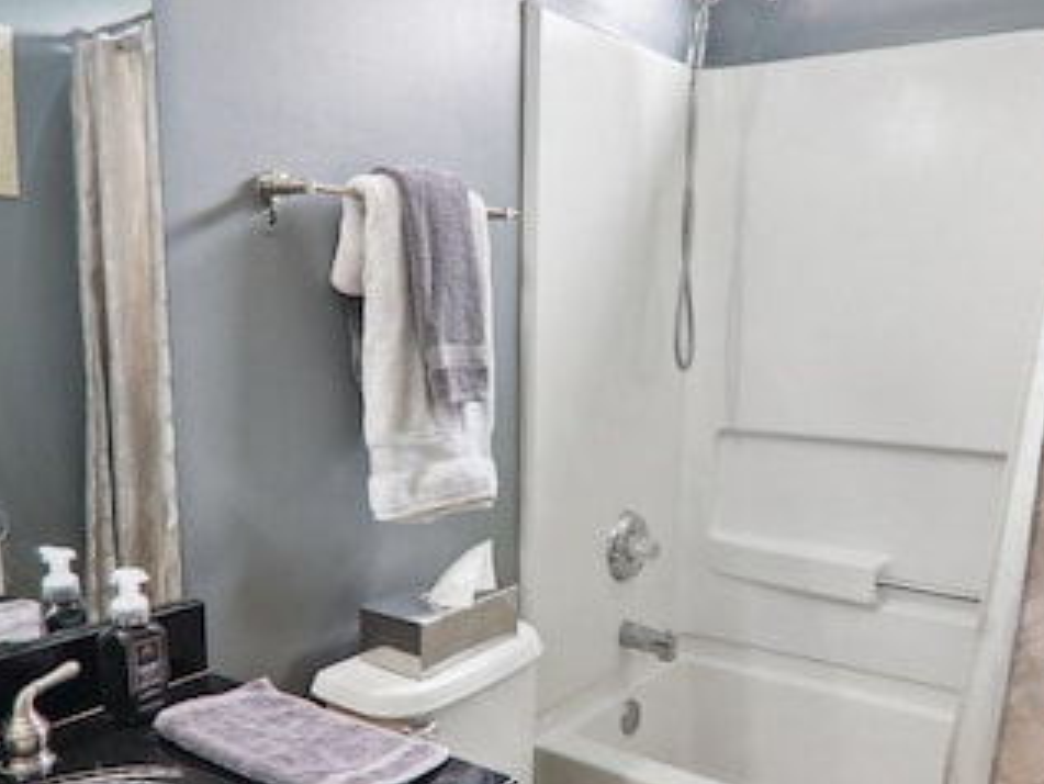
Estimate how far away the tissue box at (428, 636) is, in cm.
172.0
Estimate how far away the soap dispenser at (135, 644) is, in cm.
126.0
